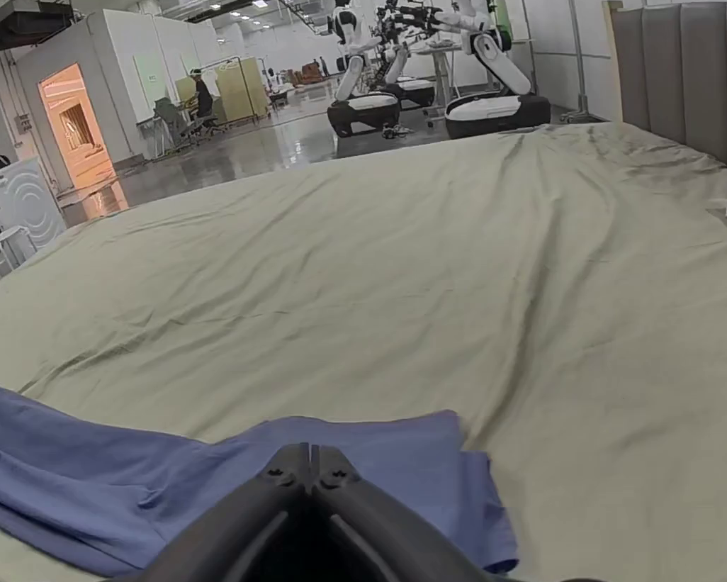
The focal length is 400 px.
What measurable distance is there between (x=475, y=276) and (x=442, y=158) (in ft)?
1.85

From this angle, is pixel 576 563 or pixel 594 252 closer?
pixel 576 563

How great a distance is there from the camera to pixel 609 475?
0.23 meters

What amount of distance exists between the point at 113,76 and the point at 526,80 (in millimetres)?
6950

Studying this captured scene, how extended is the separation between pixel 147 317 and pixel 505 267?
0.48 meters

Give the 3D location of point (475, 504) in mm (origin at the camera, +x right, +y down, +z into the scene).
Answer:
(70, 126, 216)

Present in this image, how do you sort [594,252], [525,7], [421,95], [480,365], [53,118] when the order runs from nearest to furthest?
[480,365] → [594,252] → [525,7] → [421,95] → [53,118]

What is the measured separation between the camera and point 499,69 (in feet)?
7.72

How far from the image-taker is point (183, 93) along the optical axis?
6.95 meters

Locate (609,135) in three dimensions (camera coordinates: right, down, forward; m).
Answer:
(0.666, -0.398, 0.907)

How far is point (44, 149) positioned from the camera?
6006 millimetres

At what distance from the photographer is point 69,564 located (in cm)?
20.7

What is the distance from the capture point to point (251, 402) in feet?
1.14

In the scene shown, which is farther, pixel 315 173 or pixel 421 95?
pixel 421 95

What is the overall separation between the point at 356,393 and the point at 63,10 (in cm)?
853.3

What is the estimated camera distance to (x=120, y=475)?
0.896 feet

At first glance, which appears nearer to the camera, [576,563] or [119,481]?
[576,563]

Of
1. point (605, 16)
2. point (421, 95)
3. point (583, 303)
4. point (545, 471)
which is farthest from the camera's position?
point (421, 95)

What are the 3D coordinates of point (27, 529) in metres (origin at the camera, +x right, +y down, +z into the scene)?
(-0.278, 0.213, 0.222)

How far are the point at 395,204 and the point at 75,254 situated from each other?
865 millimetres

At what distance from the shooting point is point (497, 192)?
26.93 inches

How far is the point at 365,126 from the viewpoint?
391.2cm

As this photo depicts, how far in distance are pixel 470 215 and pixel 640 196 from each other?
1.012 feet
